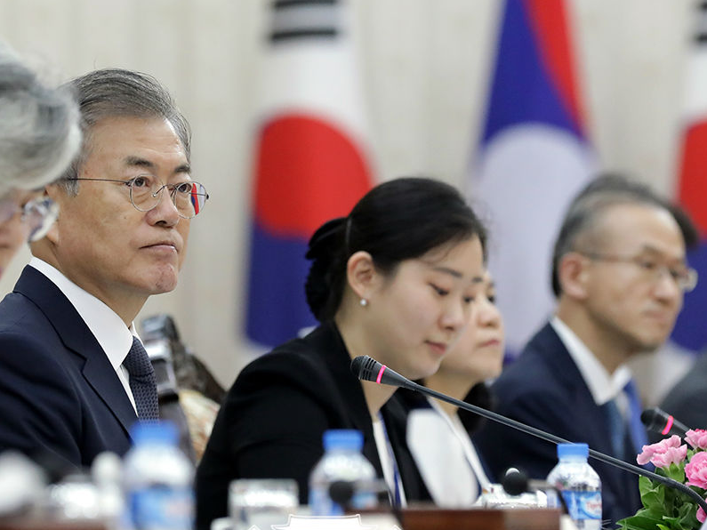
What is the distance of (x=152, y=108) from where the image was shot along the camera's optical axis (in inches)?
185

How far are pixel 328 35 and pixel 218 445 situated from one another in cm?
584

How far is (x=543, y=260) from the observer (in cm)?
1044

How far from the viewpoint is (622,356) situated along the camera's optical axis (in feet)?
24.4

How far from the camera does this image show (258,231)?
1056cm

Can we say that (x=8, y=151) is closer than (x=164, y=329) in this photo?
Yes

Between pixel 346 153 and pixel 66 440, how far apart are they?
651 cm

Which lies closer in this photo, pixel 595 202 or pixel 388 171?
pixel 595 202

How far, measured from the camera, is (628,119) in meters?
11.8

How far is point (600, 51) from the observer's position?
11.9m

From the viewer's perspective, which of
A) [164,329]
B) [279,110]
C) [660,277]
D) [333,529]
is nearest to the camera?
[333,529]

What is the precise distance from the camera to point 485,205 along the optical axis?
5.87m

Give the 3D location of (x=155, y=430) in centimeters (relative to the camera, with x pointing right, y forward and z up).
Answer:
(-19, 257, -16)

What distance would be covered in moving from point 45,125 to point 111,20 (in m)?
8.73

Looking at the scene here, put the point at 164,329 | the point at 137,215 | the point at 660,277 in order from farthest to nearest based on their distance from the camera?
1. the point at 660,277
2. the point at 164,329
3. the point at 137,215

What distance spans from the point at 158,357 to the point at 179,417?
0.55 metres

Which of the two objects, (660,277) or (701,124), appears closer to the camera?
(660,277)

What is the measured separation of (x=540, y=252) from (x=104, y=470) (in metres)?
8.00

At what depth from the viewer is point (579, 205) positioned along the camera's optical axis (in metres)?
7.99

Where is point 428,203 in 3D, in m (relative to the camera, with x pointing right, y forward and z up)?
(0.14, 5.09, 0.12)

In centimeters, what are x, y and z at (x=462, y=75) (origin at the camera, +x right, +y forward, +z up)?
(49, 1195, 85)

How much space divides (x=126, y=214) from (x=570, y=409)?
2410mm

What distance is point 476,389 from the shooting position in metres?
6.67
